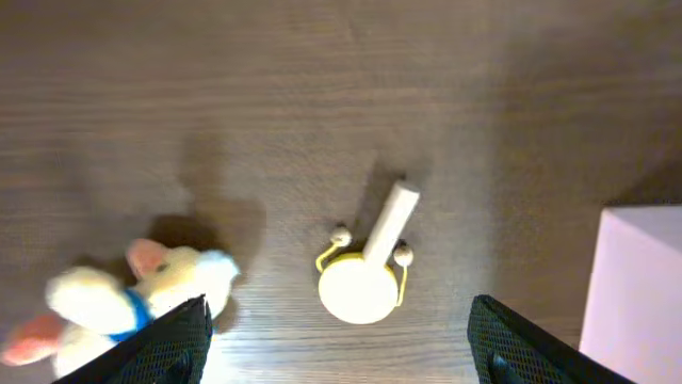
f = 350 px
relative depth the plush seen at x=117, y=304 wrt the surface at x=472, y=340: 3.5 in.
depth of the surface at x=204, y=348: 3.6 in.
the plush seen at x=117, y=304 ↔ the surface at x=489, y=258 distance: 8.5 in.
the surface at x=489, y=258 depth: 8.5 in.
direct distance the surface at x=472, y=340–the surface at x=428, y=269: 5.1 in.
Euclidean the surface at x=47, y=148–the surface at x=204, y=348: 8.8 in.
